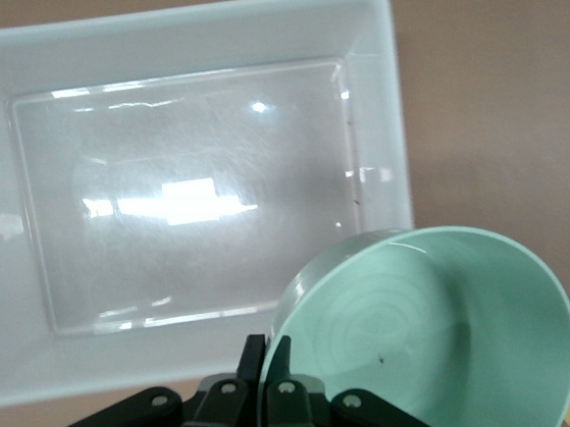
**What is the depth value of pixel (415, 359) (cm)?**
18.4

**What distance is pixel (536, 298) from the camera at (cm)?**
14.6

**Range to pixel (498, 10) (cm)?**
35.4

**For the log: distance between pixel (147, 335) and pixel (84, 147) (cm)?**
17.6

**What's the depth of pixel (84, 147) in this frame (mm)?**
350

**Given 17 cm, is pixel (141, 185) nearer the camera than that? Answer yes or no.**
no

